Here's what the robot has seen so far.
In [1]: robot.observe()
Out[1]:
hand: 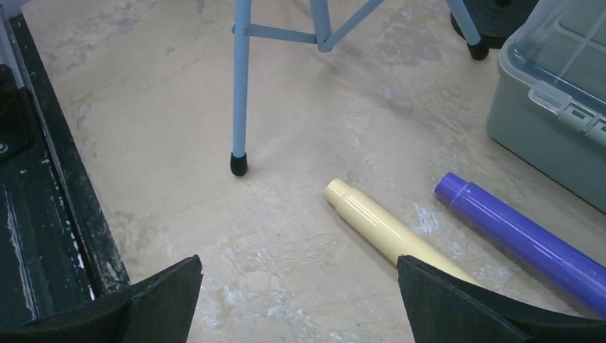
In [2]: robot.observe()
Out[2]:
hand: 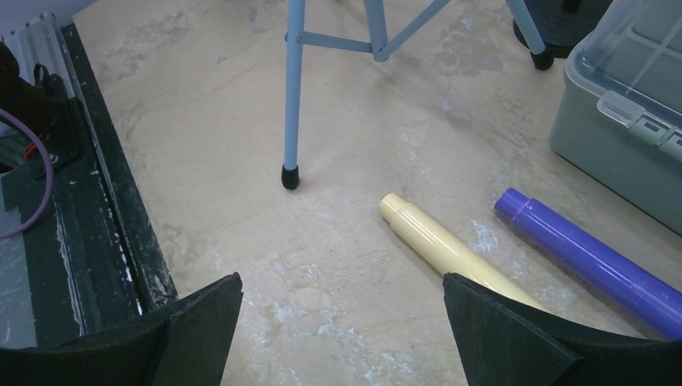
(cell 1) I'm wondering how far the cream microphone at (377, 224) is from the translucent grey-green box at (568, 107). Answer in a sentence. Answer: The distance from the translucent grey-green box at (568, 107) to the cream microphone at (377, 224) is 0.166 metres.
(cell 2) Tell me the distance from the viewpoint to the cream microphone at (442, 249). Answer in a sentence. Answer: The cream microphone at (442, 249) lies at roughly 0.298 metres from the camera.
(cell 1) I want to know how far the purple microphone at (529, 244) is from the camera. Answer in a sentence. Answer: As far as I can tell, the purple microphone at (529, 244) is 0.275 metres from the camera.
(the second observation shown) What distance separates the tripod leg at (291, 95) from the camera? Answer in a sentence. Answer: Measured from the camera, the tripod leg at (291, 95) is 0.311 metres away.
